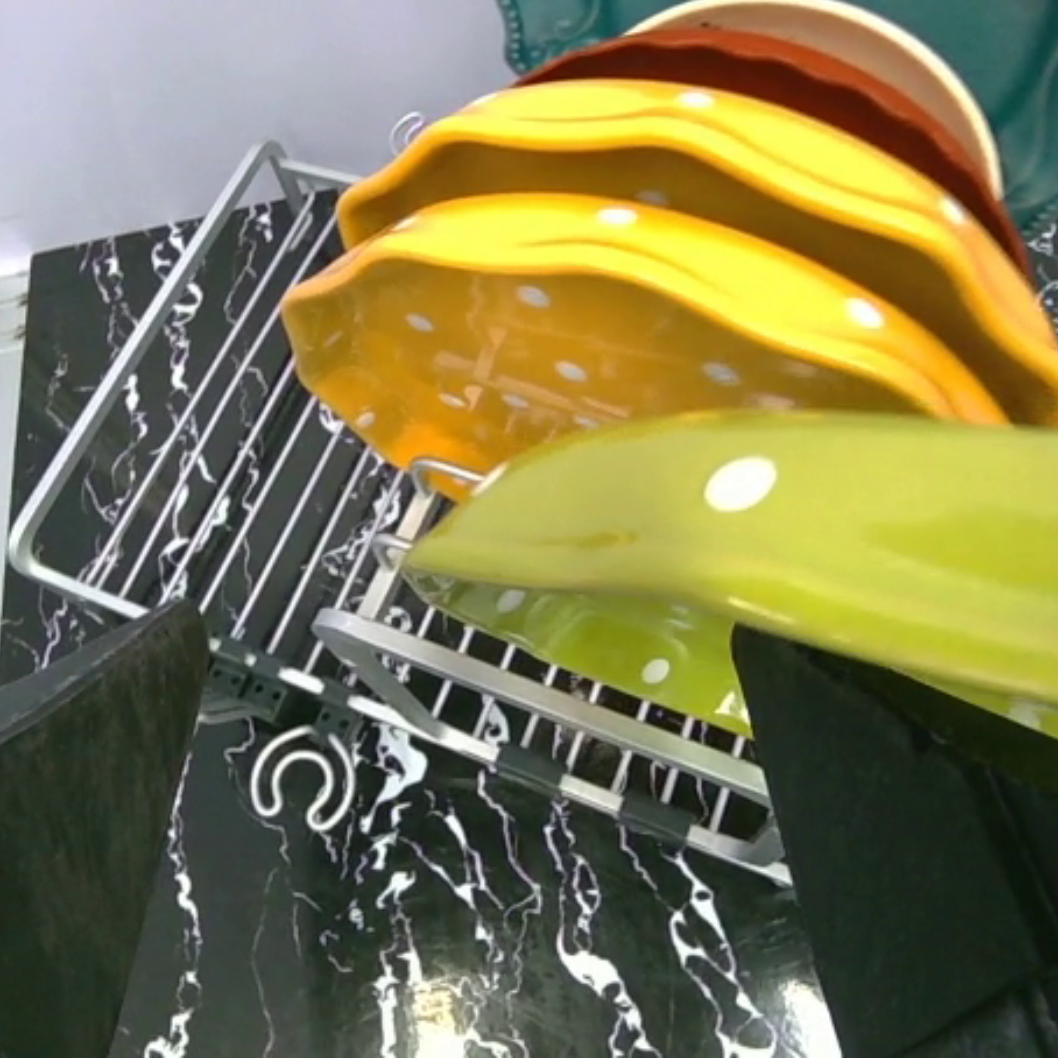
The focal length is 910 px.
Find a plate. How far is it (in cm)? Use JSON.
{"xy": [753, 166], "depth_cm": 16.2}
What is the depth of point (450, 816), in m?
0.470
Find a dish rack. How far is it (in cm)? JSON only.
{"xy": [262, 516], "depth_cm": 55.6}
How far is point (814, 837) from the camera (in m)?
0.116
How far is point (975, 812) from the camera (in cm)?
7.8
